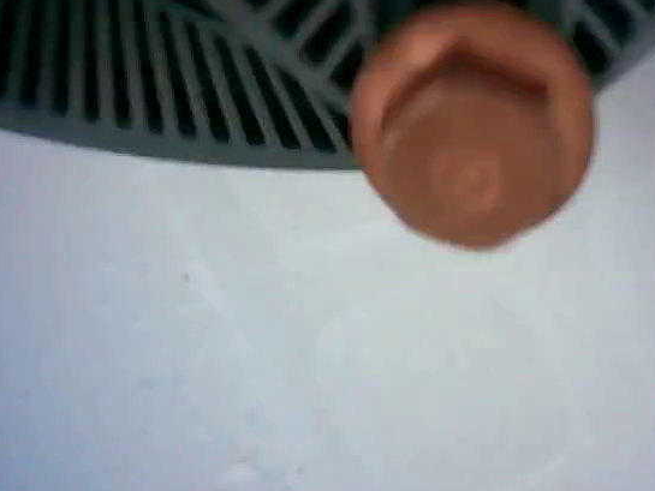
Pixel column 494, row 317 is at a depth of 0.20 m.
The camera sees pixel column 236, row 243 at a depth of 0.20 m.
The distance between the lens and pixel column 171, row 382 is 0.20 m.
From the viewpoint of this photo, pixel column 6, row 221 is 0.20 m away.
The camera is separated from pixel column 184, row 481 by 0.19 m.
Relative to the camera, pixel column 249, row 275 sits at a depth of 0.20 m.
